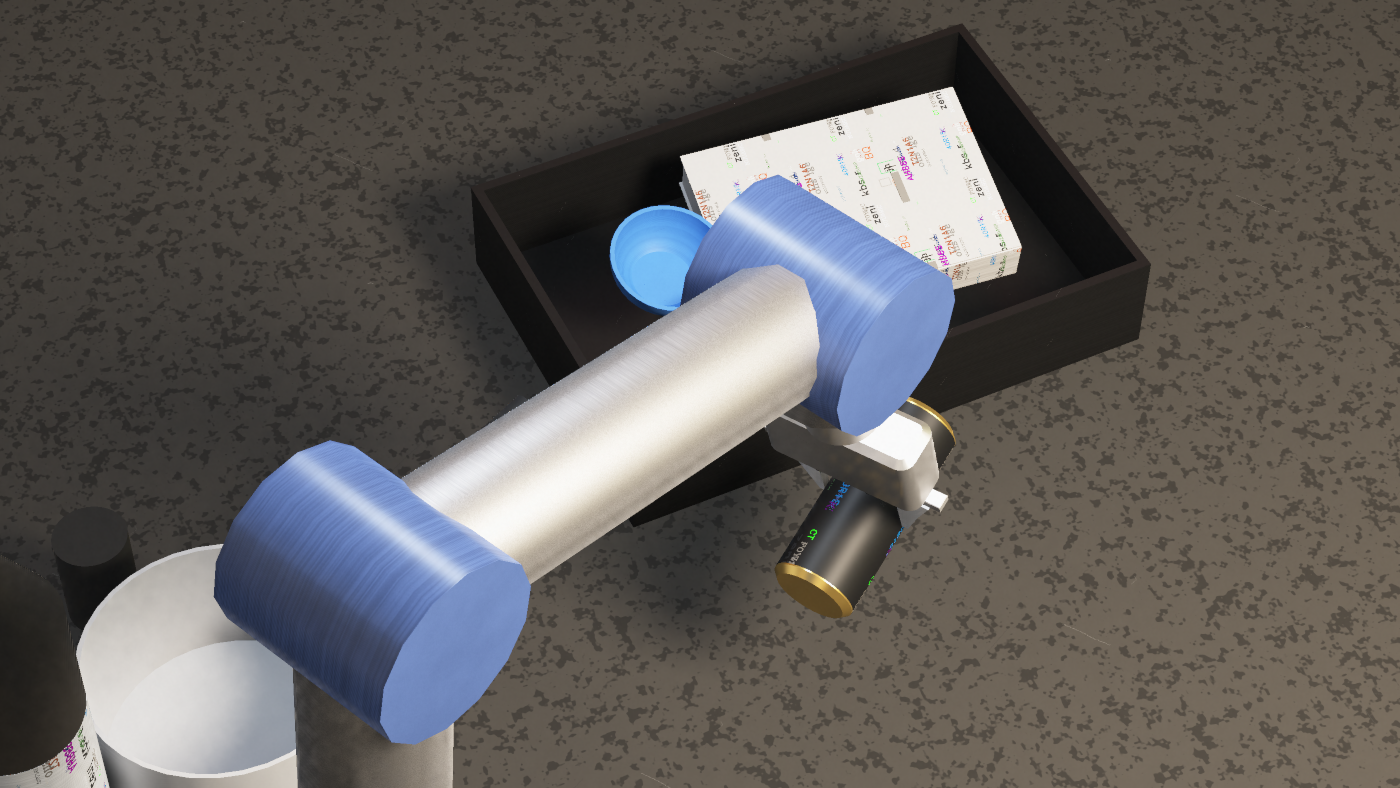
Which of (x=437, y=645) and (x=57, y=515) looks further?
(x=57, y=515)

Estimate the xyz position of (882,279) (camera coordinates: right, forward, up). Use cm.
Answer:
(9.4, 162.0, 5.9)

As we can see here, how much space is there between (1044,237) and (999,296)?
66 millimetres

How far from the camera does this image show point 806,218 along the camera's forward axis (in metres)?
1.648

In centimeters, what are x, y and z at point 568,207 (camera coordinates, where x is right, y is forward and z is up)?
(-9.1, 217.8, 12.9)

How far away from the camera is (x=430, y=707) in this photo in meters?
1.444

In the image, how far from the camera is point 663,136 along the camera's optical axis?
2.170 meters

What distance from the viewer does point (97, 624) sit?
1.871m

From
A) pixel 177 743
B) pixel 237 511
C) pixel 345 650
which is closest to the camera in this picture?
pixel 345 650

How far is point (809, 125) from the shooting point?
2.157m

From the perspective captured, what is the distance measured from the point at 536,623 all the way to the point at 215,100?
21.07 inches

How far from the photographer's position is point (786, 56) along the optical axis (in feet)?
7.622

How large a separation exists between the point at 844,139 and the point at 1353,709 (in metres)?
0.524

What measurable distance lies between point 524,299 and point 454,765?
344 mm

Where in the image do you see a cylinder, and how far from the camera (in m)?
(91, 558), 1.926 m

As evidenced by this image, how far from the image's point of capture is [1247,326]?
2.150 meters

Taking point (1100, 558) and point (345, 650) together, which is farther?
point (1100, 558)

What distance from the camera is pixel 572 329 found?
2.142 m
